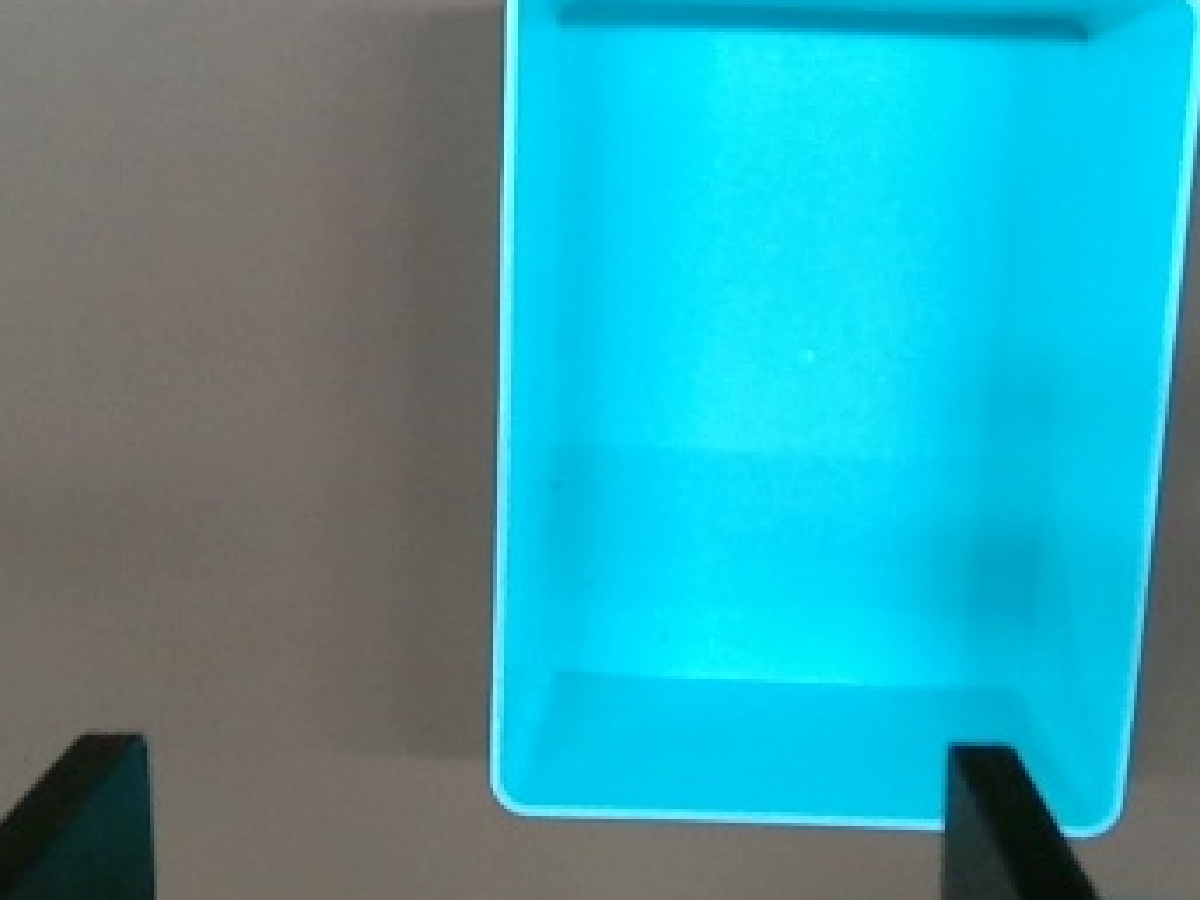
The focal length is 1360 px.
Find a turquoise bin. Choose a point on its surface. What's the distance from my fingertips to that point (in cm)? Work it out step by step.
Where the fingertips would meet: pixel (559, 772), depth ≈ 16.4 cm
Turquoise bin: pixel (844, 222), depth ≈ 56.7 cm
Forward = object depth − fingertip depth = 56.7 − 16.4 = 40.3 cm
Right of the fingertips ≈ 9.3 cm
Down from the fingertips ≈ -8.3 cm
Straight-line distance = √(forward² + right² + down²) = √(40.3² + 9.3² + (-8.3)²) = 42.2 cm
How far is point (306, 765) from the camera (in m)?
0.615
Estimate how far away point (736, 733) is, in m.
0.554
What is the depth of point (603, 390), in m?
0.580
